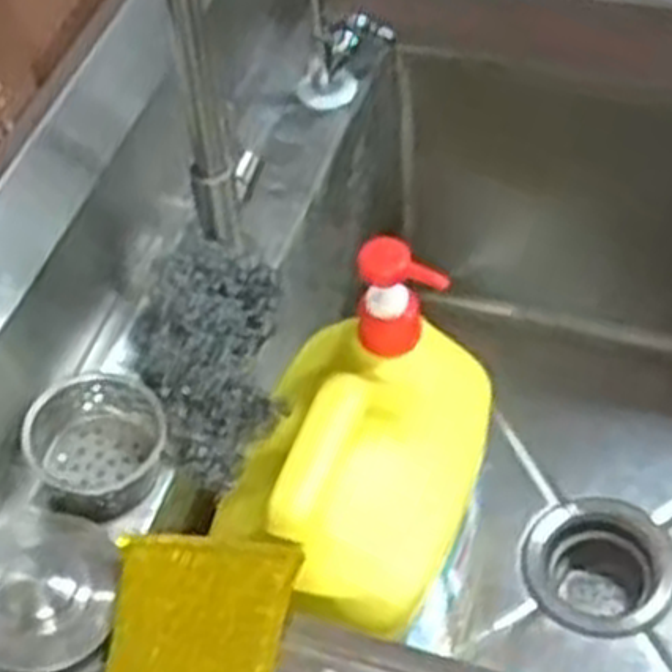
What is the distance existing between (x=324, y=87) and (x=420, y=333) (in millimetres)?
228

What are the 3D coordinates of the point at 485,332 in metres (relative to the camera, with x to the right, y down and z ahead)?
(0.123, -0.003, 1.031)

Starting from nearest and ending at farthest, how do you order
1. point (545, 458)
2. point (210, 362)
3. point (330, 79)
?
point (210, 362) → point (330, 79) → point (545, 458)

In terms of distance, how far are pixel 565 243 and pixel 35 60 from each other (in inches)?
19.15

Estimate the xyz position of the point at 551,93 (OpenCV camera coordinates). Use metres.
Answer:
(0.157, -0.177, 0.912)

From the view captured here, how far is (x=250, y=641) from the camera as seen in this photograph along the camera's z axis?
60.1 centimetres

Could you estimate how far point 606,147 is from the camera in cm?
94.5

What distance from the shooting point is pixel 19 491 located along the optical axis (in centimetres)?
68.1

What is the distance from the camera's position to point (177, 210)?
806mm

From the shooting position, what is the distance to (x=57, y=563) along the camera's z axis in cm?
64.8

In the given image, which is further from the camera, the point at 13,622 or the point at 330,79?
the point at 330,79

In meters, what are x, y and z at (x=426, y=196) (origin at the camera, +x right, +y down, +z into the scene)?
(0.073, -0.112, 1.003)

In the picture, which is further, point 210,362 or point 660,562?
point 660,562

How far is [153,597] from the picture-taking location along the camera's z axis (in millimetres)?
610

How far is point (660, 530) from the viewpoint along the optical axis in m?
0.944

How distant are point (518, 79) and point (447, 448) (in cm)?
30.1

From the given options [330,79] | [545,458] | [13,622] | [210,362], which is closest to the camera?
[13,622]

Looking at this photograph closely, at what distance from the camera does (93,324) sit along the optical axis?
30.13 inches

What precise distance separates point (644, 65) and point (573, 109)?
0.061 meters

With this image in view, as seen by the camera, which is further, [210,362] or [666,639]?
[666,639]

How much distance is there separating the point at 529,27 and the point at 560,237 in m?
0.200

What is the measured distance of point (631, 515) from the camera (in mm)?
952

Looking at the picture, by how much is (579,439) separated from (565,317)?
0.119 meters
